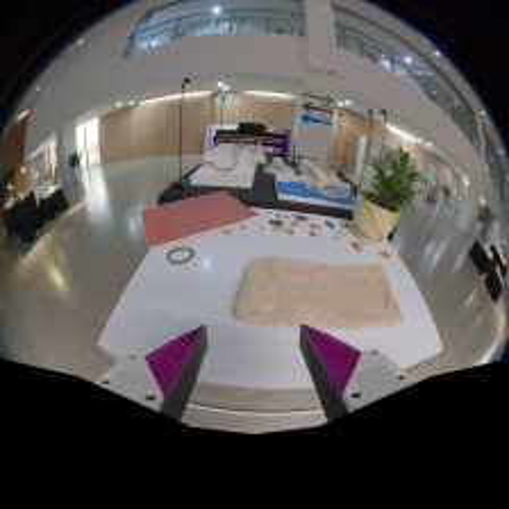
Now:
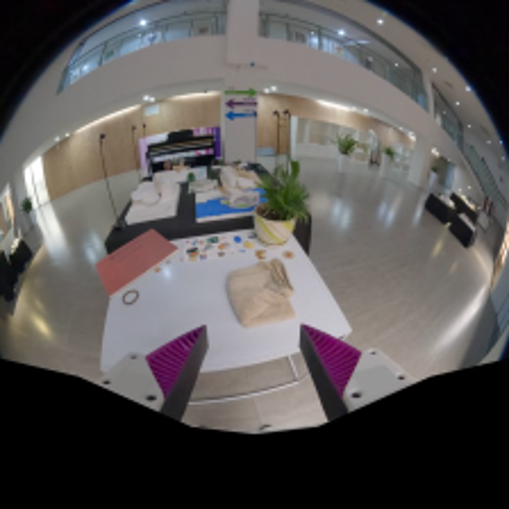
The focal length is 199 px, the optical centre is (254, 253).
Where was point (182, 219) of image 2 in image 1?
[260, 192]
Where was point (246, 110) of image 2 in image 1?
[322, 116]
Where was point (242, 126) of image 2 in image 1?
[316, 131]
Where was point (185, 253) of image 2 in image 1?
[266, 222]
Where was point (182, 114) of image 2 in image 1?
[254, 111]
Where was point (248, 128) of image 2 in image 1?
[323, 135]
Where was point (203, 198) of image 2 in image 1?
[285, 179]
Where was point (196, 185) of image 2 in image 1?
[274, 168]
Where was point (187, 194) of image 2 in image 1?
[264, 173]
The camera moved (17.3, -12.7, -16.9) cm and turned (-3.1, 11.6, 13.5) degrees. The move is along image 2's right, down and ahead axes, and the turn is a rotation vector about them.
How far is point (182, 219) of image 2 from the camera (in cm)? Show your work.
In image 1: (260, 192)
Lens distortion: small
Without the rotation = (260, 192) rotated by (3.1, -11.6, -13.5) degrees = (203, 184)
Shift in y = 184 - 219 = -35 px
Pixels from centre = 184 - 253 = -69 px
Depth = (focal length · move down - pixels from centre · move ahead) / shift = (199 · (-12.7) - (-69) · (-16.9)) / (-35) = (-2527.3 - 1166.1) / (-35) = -3693.4 / (-35) = 105.5 cm
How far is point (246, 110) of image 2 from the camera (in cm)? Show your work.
In image 1: (322, 116)
Lens distortion: too large to triangulate
Depth by eye ≈ 289.1 cm
